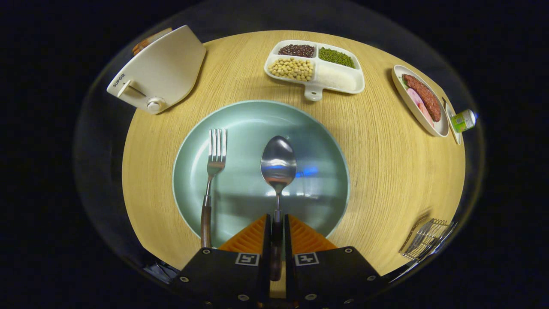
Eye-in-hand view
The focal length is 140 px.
**What is the depth value of the white divided tray at x=339, y=79? Say it as you would aloud.**
Sixteen centimetres

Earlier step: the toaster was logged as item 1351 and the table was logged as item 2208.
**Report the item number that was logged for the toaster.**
Item 1351

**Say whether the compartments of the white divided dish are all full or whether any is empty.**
One compartment is empty, while the others have beans or similar items in them.

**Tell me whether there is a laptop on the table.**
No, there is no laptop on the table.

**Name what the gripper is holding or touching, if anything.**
The gripper is holding the spoon by its handle.

